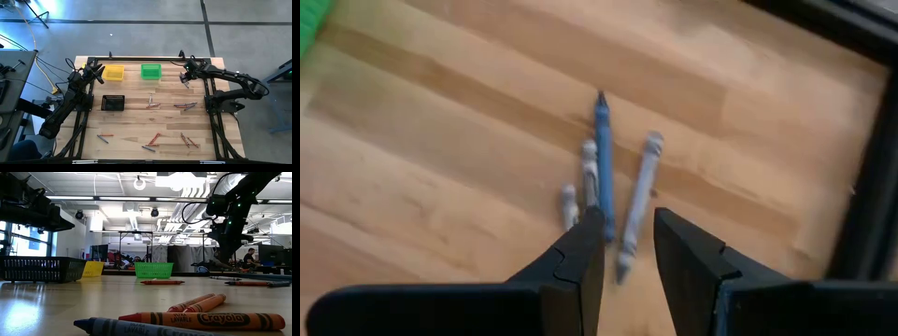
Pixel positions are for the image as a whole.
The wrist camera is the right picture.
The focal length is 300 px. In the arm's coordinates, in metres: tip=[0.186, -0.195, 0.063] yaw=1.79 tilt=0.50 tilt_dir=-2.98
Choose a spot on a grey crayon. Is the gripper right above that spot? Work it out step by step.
Grey crayon: at (638, 191)
Spot straight below the gripper: (618, 215)
Error right in the picture ≈ 0.012 m
Error up in the picture ≈ 0.015 m
Picture right, in the arm's axes = (cos(yaw), sin(yaw)) = (cos(1.79), sin(1.79)) = (-0.217, 0.976)
Picture up, in the arm's axes = (-sin(yaw), cos(yaw)) = (-0.976, -0.217)
Move = error right × picture right + error up × picture up = 0.012 × (-0.217, 0.976) + 0.015 × (-0.976, -0.217) = (-0.017, 0.008) m
Target = tip + move = (0.186, -0.195) + (-0.017, 0.008) = (0.169, -0.187) m
Length of the move = √((-0.017)² + 0.008²) = 0.019 m
Lined up (within 0.02 m)? 0.019 < 0.02, so yes
